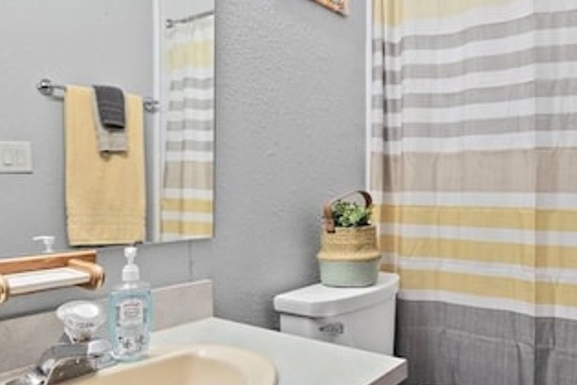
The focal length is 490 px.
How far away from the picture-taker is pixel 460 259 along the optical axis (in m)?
1.49

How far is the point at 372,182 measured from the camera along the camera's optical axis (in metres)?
1.66

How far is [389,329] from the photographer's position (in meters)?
1.39

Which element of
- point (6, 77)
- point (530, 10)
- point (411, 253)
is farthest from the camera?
point (411, 253)

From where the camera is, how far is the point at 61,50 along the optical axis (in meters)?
0.85

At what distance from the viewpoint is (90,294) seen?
0.89 meters

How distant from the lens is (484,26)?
1.45 meters

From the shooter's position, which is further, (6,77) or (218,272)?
(218,272)

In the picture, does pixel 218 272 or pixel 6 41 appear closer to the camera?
pixel 6 41

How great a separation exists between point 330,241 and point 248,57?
52 centimetres

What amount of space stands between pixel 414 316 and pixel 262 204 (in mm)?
712

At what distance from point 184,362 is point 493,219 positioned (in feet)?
3.34

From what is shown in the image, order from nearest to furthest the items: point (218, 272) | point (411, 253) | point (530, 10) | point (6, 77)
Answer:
1. point (6, 77)
2. point (218, 272)
3. point (530, 10)
4. point (411, 253)

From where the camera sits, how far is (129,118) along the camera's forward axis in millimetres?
953

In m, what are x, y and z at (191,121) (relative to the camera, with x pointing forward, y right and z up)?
(1.06, -0.19, 0.15)

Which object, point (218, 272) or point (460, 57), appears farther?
point (460, 57)

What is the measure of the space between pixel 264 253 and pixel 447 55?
0.88 m

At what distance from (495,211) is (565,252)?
228 mm

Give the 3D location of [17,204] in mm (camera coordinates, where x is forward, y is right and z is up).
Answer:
(813, -404, -19)

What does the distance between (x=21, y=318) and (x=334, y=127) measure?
0.97 m

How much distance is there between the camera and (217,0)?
115cm

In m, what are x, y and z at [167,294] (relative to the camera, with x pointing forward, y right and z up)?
(1.00, -0.23, -0.20)

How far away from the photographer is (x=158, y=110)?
3.28 feet
